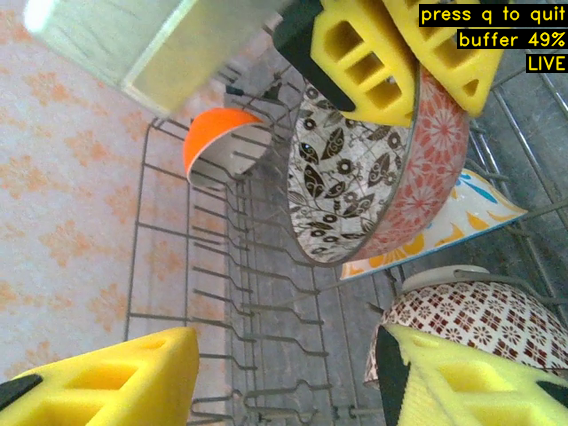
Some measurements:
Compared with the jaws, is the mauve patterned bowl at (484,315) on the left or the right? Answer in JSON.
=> {"value": "right"}
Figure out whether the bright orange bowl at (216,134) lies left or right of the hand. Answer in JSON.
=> {"value": "left"}
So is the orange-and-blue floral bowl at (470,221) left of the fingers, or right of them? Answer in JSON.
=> {"value": "right"}
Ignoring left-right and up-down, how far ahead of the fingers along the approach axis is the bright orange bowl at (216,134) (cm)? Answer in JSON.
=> {"value_cm": 29.8}
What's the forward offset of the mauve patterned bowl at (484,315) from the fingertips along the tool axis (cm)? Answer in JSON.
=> {"value_cm": 6.0}
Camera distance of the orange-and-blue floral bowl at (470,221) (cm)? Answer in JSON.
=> {"value_cm": 17.9}
